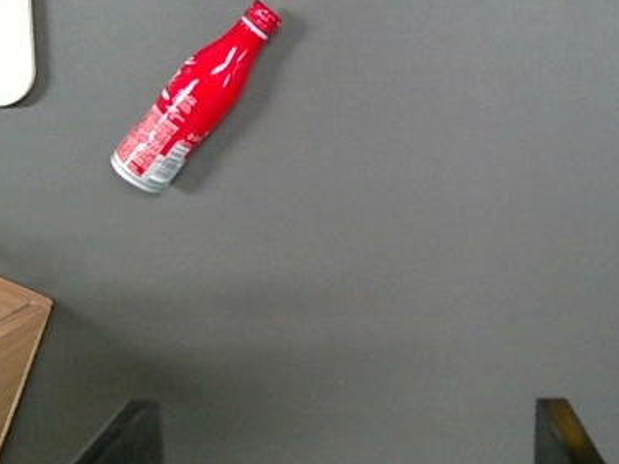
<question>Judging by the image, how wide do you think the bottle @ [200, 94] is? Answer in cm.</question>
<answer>5.2 cm wide.</answer>
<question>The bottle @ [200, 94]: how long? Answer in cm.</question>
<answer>Roughly 18.8 cm.</answer>
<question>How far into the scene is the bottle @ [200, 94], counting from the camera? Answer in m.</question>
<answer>The camera is 0.521 m from the bottle @ [200, 94].</answer>
